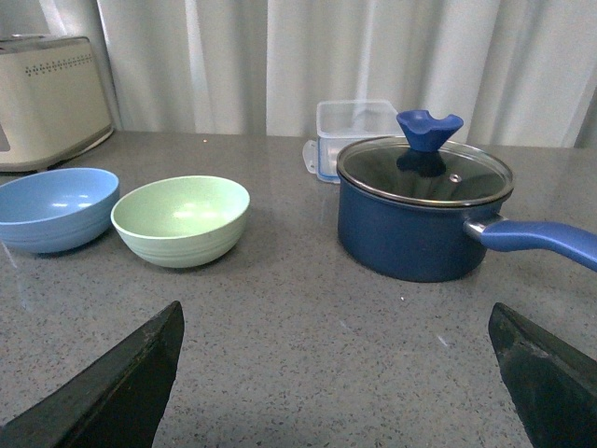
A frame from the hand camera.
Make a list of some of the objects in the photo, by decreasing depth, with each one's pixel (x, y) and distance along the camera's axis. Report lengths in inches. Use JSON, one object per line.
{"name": "clear plastic container", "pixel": [340, 124], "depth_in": 28.2}
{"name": "cream toaster", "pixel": [53, 106], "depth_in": 22.7}
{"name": "blue bowl", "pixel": [58, 210], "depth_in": 17.4}
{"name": "light green bowl", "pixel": [194, 220], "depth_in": 16.8}
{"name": "blue pot with lid", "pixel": [421, 205], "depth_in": 11.9}

